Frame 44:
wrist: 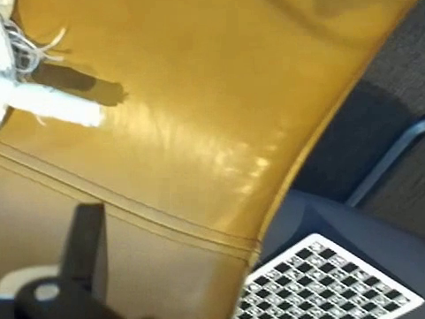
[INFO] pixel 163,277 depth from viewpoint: 34.8 cm.
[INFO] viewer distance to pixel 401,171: 133.0 cm.
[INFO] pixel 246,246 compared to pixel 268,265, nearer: Pixel 246,246.
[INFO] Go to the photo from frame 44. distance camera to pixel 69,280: 11.8 cm.
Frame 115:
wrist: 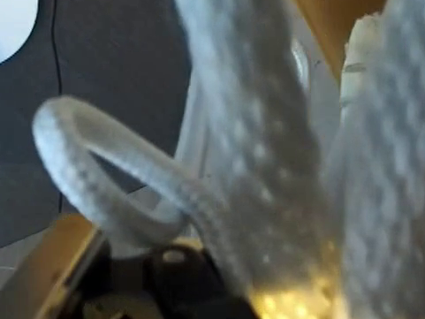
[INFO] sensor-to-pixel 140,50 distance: 163.6 cm.
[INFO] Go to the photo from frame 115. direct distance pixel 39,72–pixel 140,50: 29.0 cm.
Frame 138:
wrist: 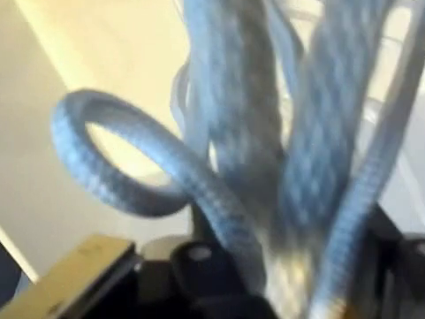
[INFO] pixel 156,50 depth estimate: 46.0 cm.
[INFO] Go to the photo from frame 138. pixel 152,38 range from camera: 45.3 cm.
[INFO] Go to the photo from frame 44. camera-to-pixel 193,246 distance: 35.8 cm.
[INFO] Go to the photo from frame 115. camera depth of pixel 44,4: 155.8 cm.
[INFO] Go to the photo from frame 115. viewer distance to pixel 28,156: 193.7 cm.
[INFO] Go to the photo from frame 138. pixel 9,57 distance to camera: 42.5 cm.
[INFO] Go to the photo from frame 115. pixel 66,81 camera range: 172.3 cm.
